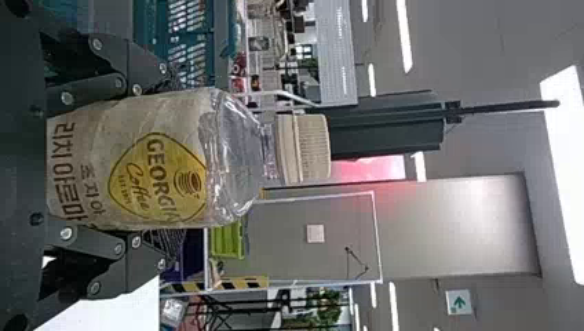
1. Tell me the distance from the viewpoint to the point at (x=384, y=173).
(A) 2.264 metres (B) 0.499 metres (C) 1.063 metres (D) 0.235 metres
(A)
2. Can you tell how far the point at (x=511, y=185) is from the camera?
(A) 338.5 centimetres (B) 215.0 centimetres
(B)
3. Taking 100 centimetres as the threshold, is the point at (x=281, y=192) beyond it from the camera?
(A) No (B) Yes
(B)
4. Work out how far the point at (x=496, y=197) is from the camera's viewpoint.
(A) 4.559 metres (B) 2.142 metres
(B)
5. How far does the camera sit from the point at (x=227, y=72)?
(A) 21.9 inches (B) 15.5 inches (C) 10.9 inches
(A)
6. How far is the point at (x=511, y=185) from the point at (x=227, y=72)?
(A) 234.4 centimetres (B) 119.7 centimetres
(A)
